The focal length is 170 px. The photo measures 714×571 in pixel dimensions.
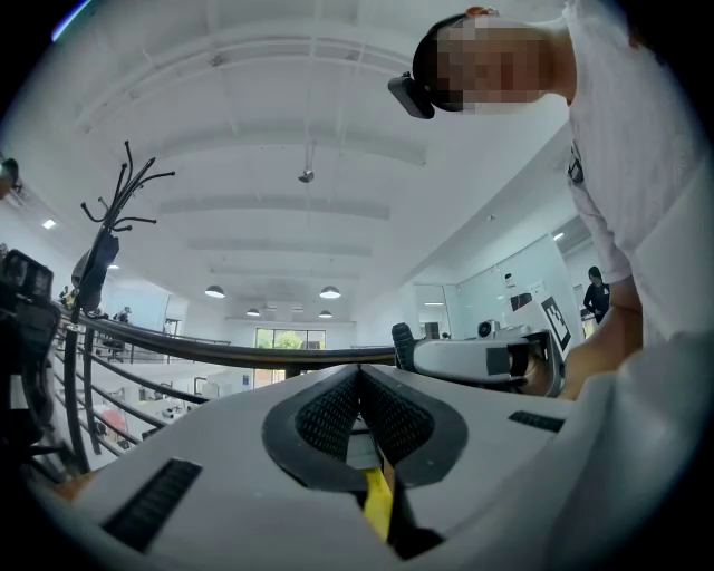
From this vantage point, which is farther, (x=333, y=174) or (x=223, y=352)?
(x=333, y=174)

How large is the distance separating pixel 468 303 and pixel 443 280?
982mm

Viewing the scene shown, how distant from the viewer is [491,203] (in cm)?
162.5

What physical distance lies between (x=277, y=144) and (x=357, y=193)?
184.6 cm

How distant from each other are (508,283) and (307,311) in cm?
755.8

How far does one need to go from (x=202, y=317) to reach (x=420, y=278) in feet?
27.350

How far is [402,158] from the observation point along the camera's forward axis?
255.2 centimetres

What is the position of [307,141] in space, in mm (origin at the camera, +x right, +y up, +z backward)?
(-658, 1854, -1718)

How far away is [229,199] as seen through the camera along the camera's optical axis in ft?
9.839

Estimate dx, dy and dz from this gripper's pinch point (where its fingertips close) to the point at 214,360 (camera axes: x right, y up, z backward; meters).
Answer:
(-0.574, -0.242, -0.402)

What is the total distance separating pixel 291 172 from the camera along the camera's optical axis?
273.9 centimetres

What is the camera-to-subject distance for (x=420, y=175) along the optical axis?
2.916m

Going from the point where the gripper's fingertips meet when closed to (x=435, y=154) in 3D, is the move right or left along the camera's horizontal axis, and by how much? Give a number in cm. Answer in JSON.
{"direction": "right", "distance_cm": 135.6}

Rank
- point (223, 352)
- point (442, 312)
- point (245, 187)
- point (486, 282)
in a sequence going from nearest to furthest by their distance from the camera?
point (223, 352) → point (245, 187) → point (486, 282) → point (442, 312)

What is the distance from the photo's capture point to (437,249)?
2630mm

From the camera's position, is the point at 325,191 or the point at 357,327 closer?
the point at 325,191

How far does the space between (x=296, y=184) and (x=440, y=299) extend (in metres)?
4.636

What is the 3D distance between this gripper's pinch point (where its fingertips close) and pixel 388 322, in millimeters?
4955

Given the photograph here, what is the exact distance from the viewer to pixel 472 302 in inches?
164.85

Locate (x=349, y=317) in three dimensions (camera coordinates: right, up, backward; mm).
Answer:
(-437, -1514, -7974)

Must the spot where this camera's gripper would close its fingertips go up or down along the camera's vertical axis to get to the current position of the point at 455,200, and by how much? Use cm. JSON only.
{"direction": "up", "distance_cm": 131.3}

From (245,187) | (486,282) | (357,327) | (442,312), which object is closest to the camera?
(245,187)

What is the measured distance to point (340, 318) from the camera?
7947 millimetres

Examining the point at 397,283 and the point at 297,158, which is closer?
the point at 297,158

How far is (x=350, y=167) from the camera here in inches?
109.09

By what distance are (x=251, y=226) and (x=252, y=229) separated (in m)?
0.092

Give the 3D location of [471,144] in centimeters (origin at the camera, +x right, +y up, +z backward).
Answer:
(155.5, 196.2, -166.4)
